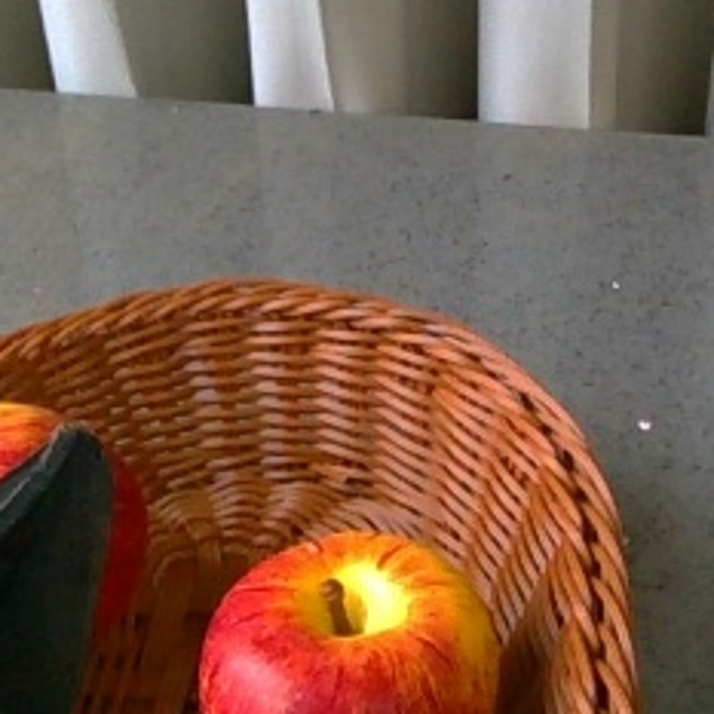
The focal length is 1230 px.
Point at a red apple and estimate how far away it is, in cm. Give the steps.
Pixel: (350, 651)
Opposite edges: (200, 691), (494, 691)
Size in the image = 494 − 200 = 294 px
Actual size ≈ 7.0 cm
Distance from the camera = focal length × actual size / size in the image = 1230 × 7.0 / 294 = 29.3 cm
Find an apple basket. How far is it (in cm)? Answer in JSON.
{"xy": [277, 412], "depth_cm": 43.1}
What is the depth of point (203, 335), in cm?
42.6
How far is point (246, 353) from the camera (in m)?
0.43
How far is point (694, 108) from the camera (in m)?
0.72
